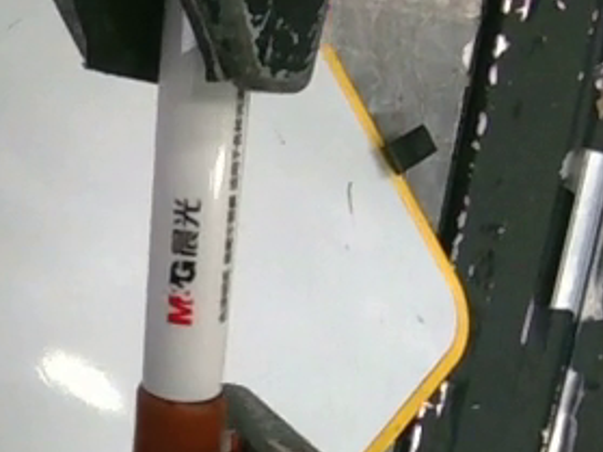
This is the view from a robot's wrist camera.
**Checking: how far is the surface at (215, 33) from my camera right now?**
9.4 centimeters.

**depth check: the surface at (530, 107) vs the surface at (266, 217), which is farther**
The surface at (530, 107).

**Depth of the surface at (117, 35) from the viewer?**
10.0 centimeters.

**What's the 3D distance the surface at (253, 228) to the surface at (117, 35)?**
23.3 centimeters.

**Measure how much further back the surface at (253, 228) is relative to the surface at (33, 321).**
7.6 centimeters.

